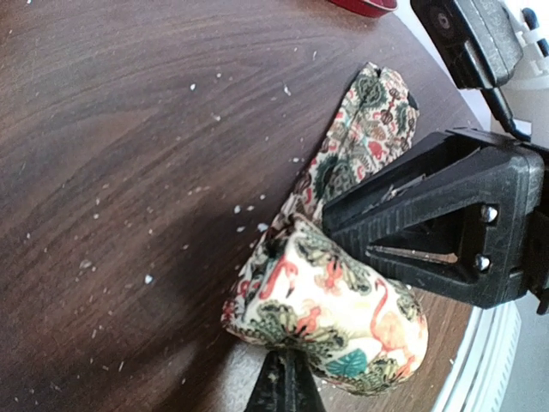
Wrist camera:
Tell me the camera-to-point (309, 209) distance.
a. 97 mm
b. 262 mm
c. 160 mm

c

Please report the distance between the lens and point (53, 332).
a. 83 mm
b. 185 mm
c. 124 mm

a

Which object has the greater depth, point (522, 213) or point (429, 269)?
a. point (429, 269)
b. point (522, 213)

a

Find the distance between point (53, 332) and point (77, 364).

16 mm

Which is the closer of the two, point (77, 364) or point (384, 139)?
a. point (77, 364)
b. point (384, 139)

a

